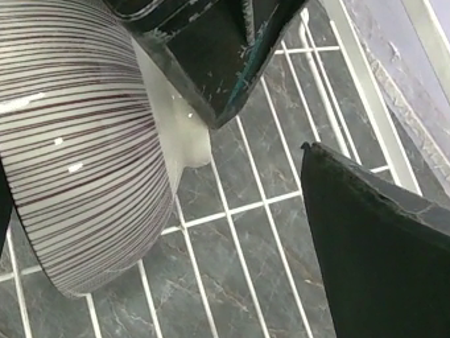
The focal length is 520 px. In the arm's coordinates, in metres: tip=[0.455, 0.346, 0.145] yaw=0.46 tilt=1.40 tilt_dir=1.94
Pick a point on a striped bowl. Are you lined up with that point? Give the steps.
Striped bowl: at (91, 170)
Where the gripper would land if it went straight down: (157, 157)
Offset right in the picture ~ -0.021 m
Offset up in the picture ~ -0.009 m
Picture right, in the arm's axes = (cos(yaw), sin(yaw)) = (cos(0.46), sin(0.46)) = (0.896, 0.444)
Picture up, in the arm's axes = (-sin(yaw), cos(yaw)) = (-0.444, 0.896)
Move = offset right * picture right + offset up * picture up = -0.021 * (0.896, 0.444) + (-0.009) * (-0.444, 0.896) = (-0.015, -0.017) m
Target = tip + move = (0.455, 0.346) + (-0.015, -0.017) = (0.440, 0.329) m
Length of the move = sqrt((-0.015)**2 + (-0.017)**2) = 0.023 m
Lined up (within 0.02 m)? 0.023 >= 0.02, so no
